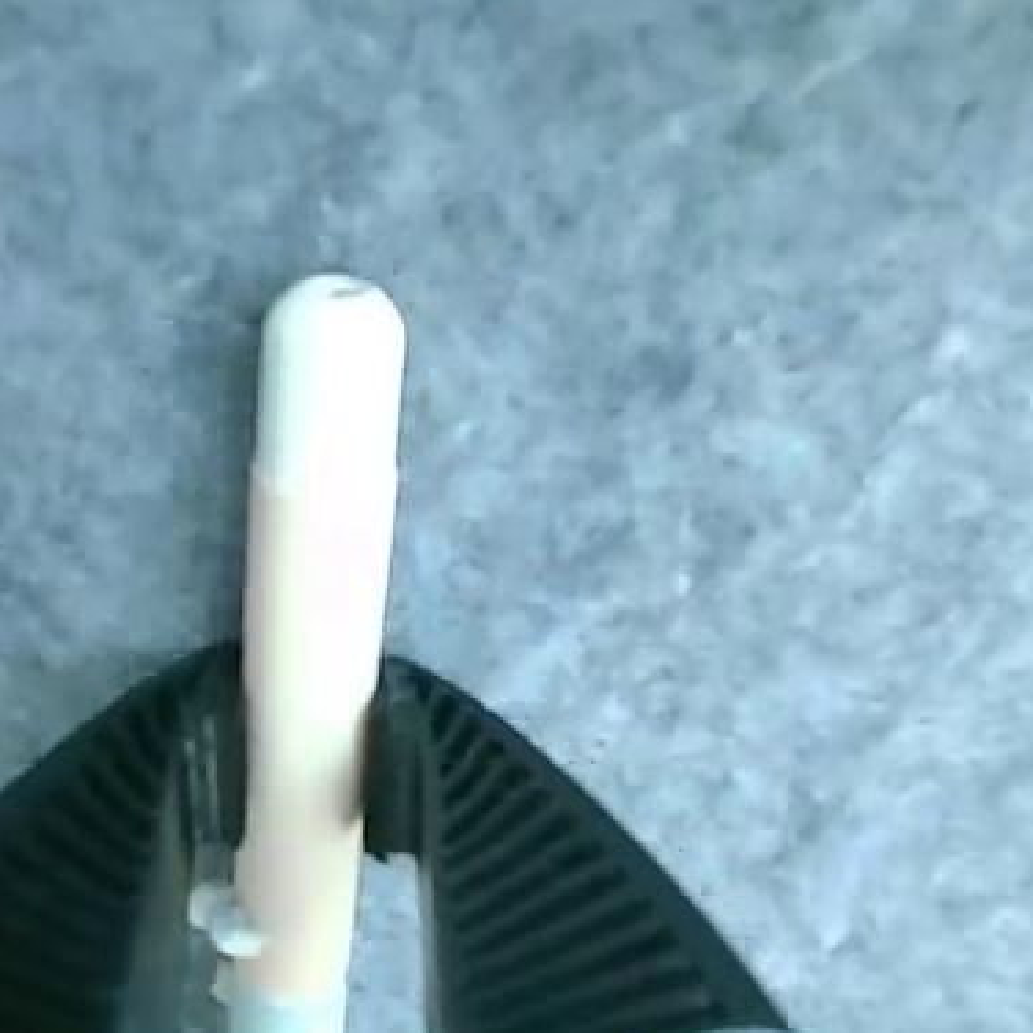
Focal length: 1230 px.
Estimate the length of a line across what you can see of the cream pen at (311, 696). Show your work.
Actual size ≈ 1.2 cm
Edges: (247, 692), (373, 700)
Size in pixels = √((373 − 247)² + (700 − 692)²) = 126 px
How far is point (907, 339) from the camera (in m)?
0.101
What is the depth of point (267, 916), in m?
0.121
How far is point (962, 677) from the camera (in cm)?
11.6
